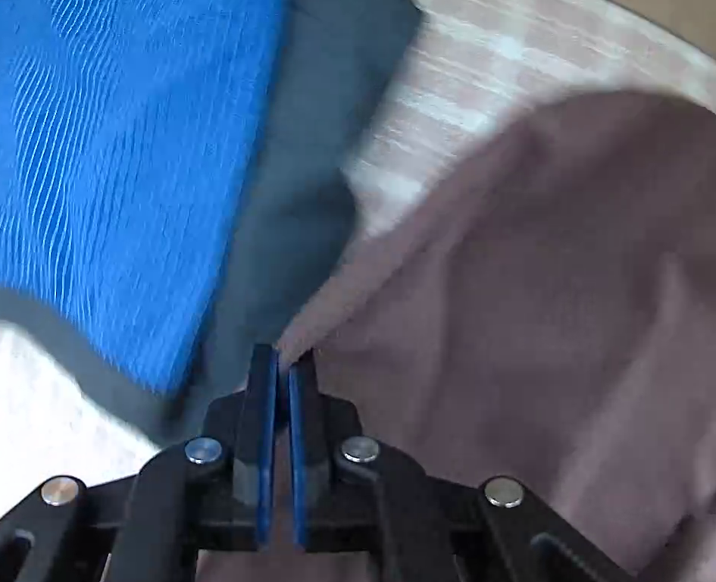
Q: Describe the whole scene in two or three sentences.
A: A black two-fingered gripper with blue inner edges is closed on the edge of a brownish-purple piece of fabric. To the left is a bright blue fabric item with a dark grey border. Both are over a pale surface with a plaid pattern.
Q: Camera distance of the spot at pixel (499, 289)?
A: 14.3 centimeters
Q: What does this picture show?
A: A black gripper is pinching a brownish-purple cloth next to a blue and dark grey cloth.
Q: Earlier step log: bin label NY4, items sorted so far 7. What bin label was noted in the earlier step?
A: The bin label was NY4.
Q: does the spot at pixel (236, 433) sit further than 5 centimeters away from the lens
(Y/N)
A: Y
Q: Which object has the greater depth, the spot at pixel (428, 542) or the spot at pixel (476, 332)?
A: the spot at pixel (476, 332)
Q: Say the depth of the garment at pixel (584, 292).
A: 14.1 centimeters
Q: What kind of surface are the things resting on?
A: A pale pink and white plaid surface
